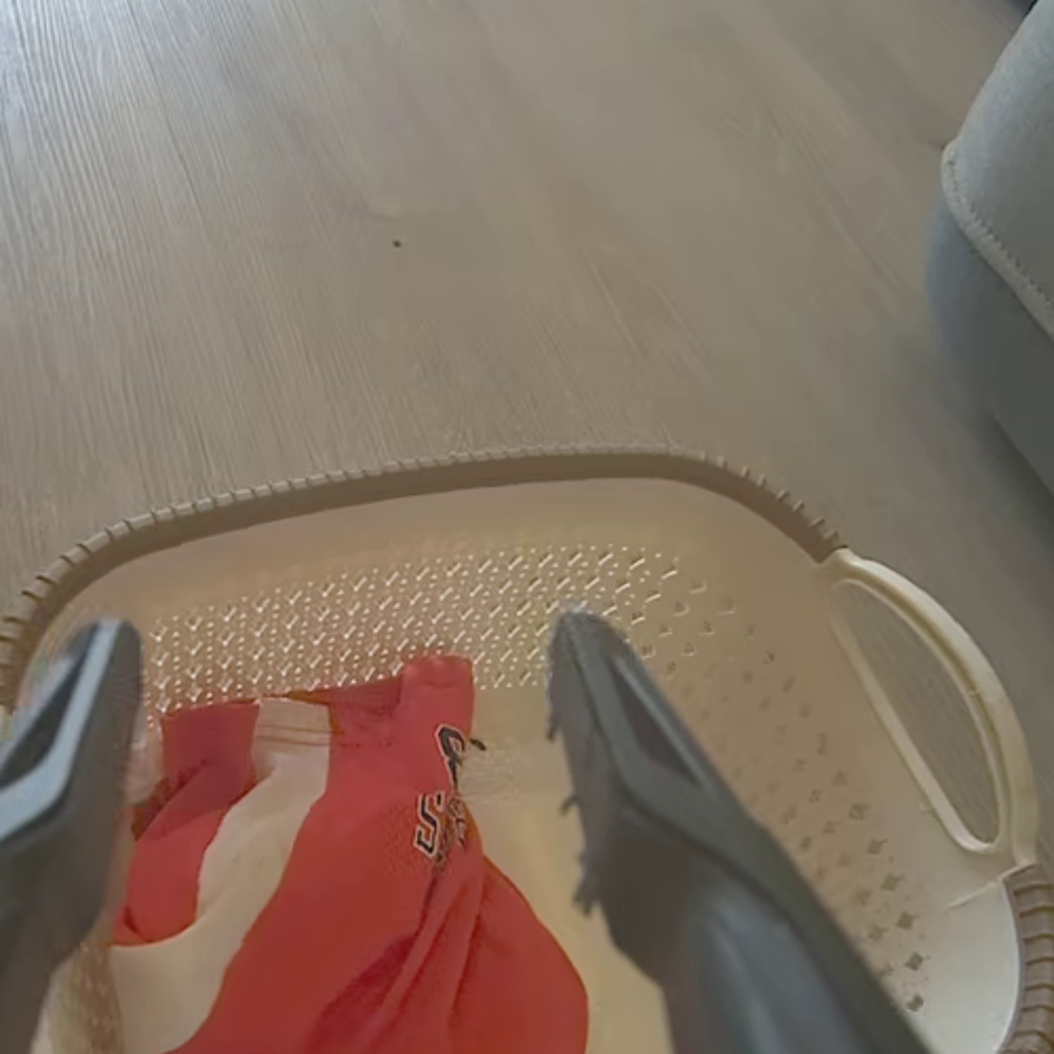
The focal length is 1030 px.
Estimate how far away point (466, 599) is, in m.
0.413
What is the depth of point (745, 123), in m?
0.794
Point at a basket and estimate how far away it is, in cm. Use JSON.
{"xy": [294, 582], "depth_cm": 37.2}
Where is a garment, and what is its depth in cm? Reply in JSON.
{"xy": [350, 993], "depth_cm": 33.5}
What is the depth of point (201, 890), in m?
0.334
